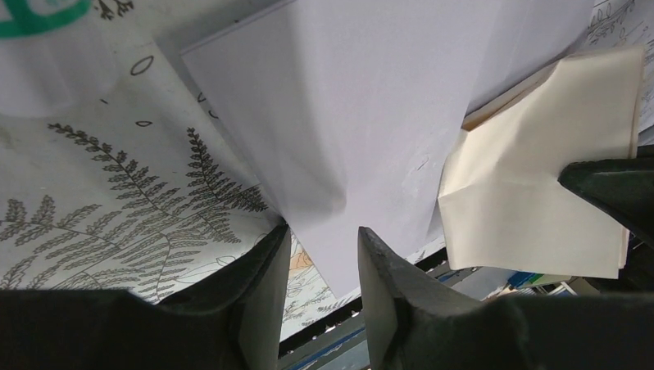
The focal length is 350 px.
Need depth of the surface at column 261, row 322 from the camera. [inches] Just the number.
3.3
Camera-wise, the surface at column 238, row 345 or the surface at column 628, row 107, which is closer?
surface at column 238, row 345
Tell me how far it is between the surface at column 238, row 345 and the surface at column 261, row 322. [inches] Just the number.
0.9
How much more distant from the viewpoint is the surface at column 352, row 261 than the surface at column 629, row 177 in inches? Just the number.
2.3
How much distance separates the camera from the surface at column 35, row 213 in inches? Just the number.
3.4
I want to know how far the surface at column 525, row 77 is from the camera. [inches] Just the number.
6.3
